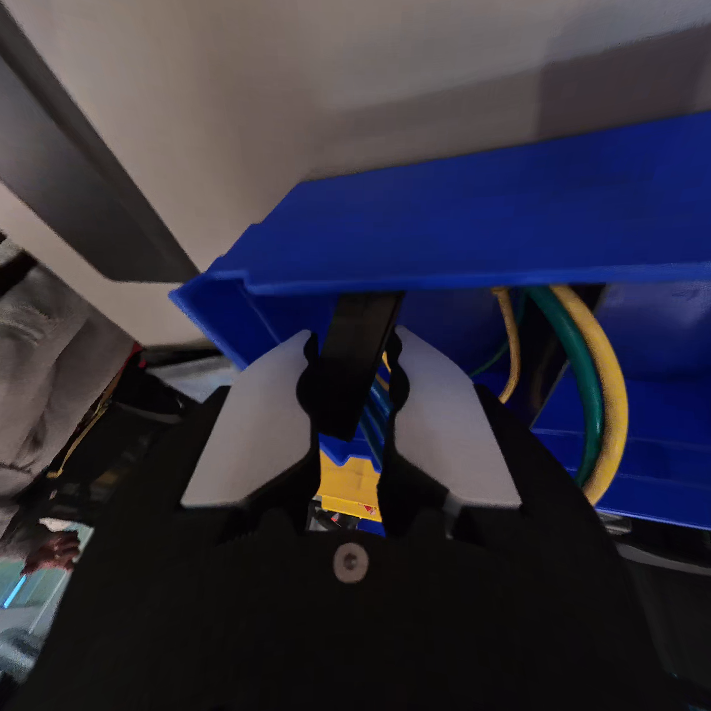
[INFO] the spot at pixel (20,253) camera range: 55.4 centimeters.
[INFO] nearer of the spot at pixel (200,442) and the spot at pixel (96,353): The spot at pixel (200,442).
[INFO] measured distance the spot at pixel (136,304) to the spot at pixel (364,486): 45.4 centimeters.
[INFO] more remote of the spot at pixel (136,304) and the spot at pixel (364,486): The spot at pixel (364,486).
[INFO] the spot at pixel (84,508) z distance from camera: 111.6 centimeters.
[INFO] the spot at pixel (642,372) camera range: 23.1 centimeters.
